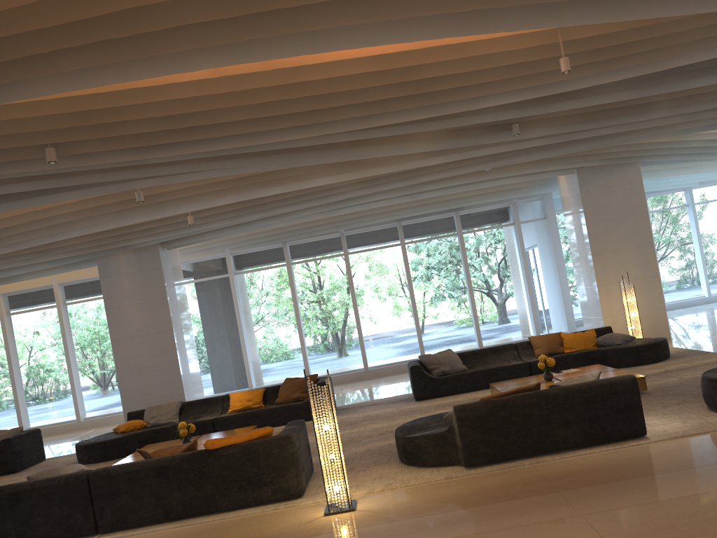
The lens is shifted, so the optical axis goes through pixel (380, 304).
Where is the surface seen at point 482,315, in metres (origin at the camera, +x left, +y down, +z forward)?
(-2.44, 0.26, 14.85)

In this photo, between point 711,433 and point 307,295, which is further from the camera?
point 307,295

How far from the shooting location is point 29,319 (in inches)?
586

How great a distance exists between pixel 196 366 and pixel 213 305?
2.08 meters

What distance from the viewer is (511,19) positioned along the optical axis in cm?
480

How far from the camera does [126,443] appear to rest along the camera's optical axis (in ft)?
31.4

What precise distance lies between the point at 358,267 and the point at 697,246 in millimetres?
10716

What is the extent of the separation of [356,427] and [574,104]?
4.99 meters

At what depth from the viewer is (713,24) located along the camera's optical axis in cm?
619

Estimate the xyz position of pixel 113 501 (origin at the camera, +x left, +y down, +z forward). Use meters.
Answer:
(2.39, 1.76, 5.56)

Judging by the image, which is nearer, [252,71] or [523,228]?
[252,71]

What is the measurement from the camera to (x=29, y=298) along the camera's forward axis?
48.8 ft

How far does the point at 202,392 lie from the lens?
1335 cm

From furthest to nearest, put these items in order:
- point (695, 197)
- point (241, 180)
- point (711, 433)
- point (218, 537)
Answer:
point (695, 197)
point (241, 180)
point (711, 433)
point (218, 537)

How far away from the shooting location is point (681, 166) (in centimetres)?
1505

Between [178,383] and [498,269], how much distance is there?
25.2 feet

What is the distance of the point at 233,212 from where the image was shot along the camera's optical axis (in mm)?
10671

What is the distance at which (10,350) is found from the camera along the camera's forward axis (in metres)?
14.7

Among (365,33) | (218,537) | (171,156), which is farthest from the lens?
(171,156)

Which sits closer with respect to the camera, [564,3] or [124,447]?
[564,3]

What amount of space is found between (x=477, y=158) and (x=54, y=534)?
24.9 ft

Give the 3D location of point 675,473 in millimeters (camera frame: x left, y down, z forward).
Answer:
(-2172, 1238, 4567)

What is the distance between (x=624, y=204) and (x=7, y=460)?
11.8 m
